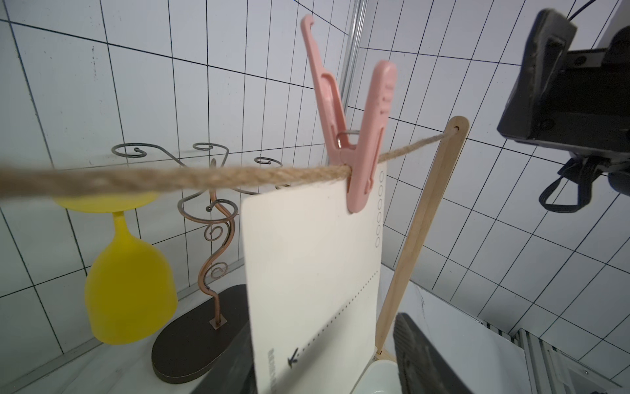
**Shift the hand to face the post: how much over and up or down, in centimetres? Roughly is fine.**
17 centimeters to the right and 1 centimeter up

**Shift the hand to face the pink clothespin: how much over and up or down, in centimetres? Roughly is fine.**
1 centimeter to the right and 6 centimeters up

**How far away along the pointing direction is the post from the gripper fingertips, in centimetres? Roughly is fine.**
About 23 centimeters

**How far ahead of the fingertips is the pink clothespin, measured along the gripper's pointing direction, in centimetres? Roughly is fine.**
About 3 centimeters

